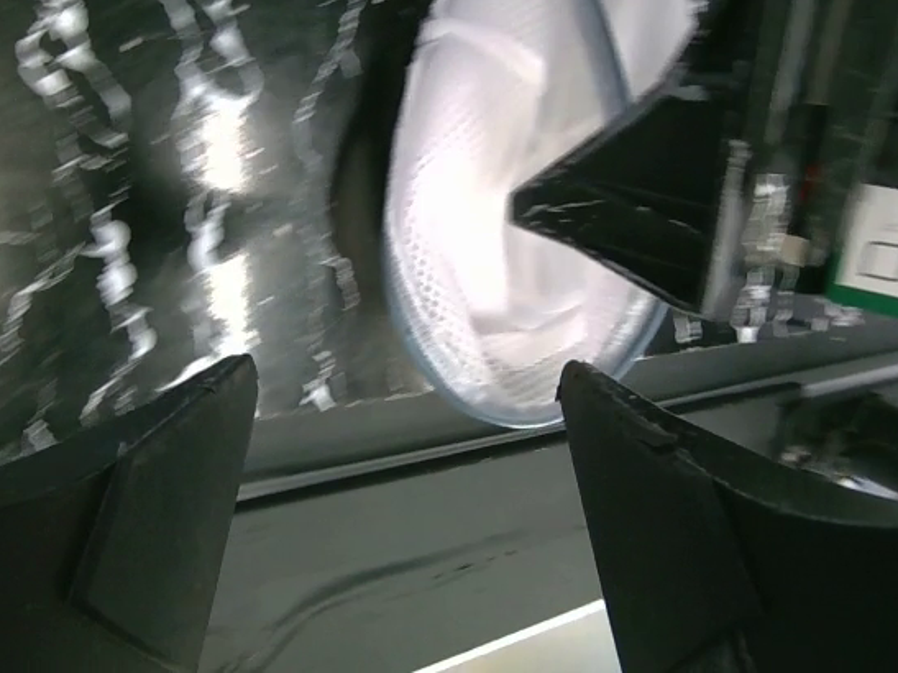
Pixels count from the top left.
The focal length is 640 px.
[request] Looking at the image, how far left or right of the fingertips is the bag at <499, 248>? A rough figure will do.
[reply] 4 cm to the right
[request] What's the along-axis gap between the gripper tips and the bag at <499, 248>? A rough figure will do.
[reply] around 11 cm
